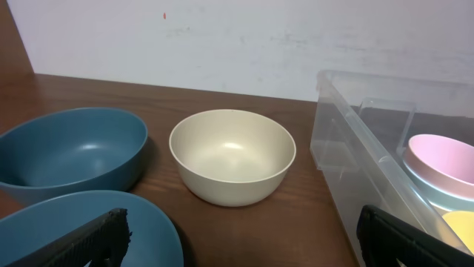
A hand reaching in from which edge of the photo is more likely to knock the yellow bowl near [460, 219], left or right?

right

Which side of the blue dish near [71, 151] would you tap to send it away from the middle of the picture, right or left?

right

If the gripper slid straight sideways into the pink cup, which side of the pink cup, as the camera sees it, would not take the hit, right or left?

right

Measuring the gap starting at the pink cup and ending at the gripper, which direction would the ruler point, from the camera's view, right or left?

left

